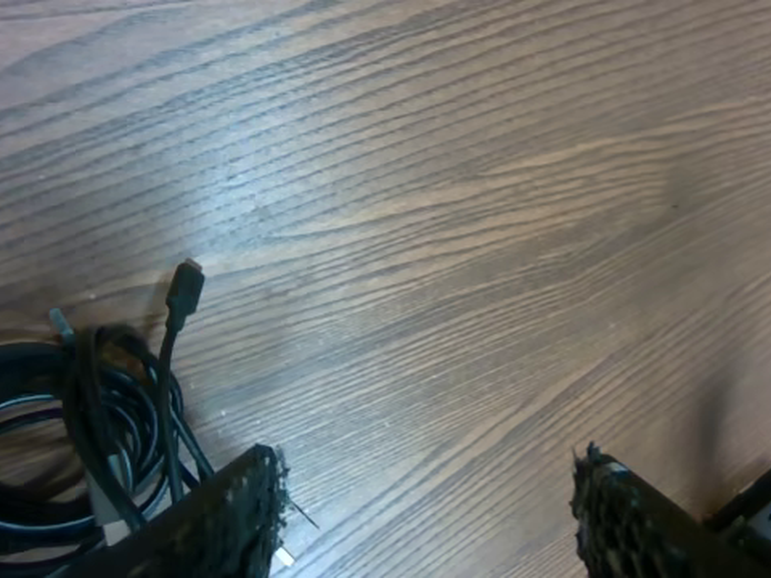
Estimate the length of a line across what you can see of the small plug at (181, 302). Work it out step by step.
True size ≈ 3.7 cm
Edges: (173, 329), (194, 260)
Size in pixels = √((194 − 173)² + (329 − 260)²) = 72 px
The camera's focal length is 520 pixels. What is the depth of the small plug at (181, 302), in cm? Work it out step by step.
Distance from the camera = focal length × true size / size in pixels = 520 × 3.7 / 72 = 26.7 cm
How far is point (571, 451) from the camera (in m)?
0.404
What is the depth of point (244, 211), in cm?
27.9
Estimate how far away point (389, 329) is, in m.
0.324
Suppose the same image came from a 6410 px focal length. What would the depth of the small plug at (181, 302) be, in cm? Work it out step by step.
Distance from the camera = focal length × true size / size in pixels = 6410 × 3.7 / 72 = 329.4 cm
